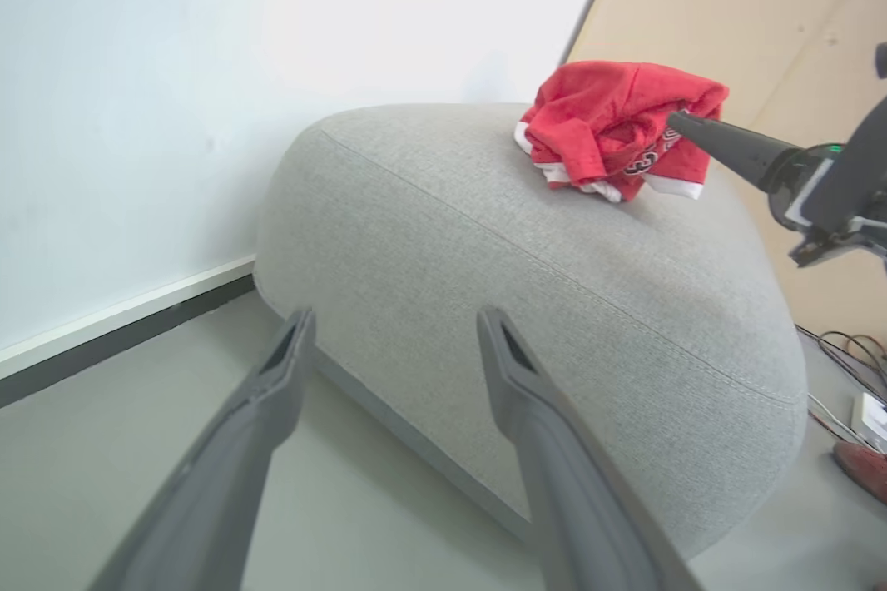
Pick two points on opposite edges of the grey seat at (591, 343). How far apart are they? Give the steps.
Real size ~ 50.7 cm
Endpoints: (259, 232), (805, 415)
Size in the image = sqrt((805 - 259)**2 + (415 - 232)**2) = 576 px
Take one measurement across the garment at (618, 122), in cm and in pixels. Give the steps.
Real size ~ 11.1 cm
Endpoints: (603, 195), (632, 63)
Size in the image = sqrt((632 - 603)**2 + (195 - 63)**2) = 135 px
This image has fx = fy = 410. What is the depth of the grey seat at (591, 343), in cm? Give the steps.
Distance from the camera = focal length * real size / size in the image = 410 * 50.7 / 576 = 36.1 cm
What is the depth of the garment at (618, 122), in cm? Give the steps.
Distance from the camera = focal length * real size / size in the image = 410 * 11.1 / 135 = 33.7 cm
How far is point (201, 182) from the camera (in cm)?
46.3
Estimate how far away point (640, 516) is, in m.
0.061
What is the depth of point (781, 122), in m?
0.983
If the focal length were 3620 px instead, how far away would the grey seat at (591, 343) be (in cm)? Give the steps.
Distance from the camera = focal length * real size / size in the image = 3620 * 50.7 / 576 = 318.6 cm
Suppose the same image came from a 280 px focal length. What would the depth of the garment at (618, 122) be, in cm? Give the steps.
Distance from the camera = focal length * real size / size in the image = 280 * 11.1 / 135 = 23.0 cm
